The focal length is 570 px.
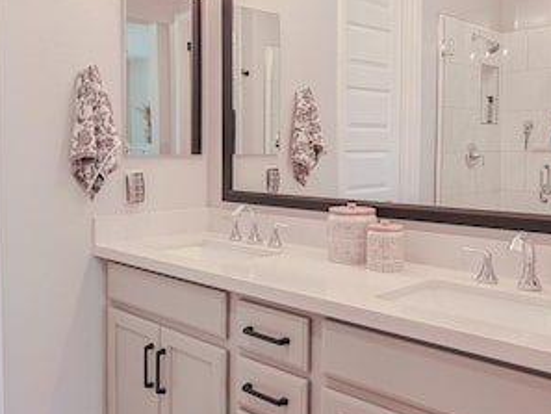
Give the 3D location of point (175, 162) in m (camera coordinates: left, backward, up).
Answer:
(0.42, -2.35, 0.19)

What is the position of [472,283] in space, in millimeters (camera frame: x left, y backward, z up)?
(-521, -1627, -201)

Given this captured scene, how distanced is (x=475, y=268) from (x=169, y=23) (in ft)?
4.75

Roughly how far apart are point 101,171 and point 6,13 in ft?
2.01

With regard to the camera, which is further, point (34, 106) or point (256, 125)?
point (256, 125)

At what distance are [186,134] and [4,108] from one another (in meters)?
0.77

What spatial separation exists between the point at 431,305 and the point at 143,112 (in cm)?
128

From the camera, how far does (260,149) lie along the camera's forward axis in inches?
89.8

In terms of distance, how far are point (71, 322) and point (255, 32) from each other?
1.31 metres

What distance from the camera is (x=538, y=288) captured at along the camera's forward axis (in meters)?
1.55

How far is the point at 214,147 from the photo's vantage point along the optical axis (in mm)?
2452

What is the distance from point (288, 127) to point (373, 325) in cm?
105

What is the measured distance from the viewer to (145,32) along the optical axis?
2171 millimetres

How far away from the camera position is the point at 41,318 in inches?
77.1

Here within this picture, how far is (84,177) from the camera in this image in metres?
2.00

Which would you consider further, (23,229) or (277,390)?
(23,229)

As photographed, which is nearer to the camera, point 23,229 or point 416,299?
point 416,299

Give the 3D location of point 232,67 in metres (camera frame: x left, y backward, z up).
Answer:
(0.18, -2.33, 0.58)

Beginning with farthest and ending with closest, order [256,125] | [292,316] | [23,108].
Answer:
1. [256,125]
2. [23,108]
3. [292,316]

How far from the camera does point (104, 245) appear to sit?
208 cm

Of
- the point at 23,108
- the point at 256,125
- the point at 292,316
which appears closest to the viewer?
the point at 292,316

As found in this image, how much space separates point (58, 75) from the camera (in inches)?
76.1

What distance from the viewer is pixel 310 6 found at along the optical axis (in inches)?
82.8
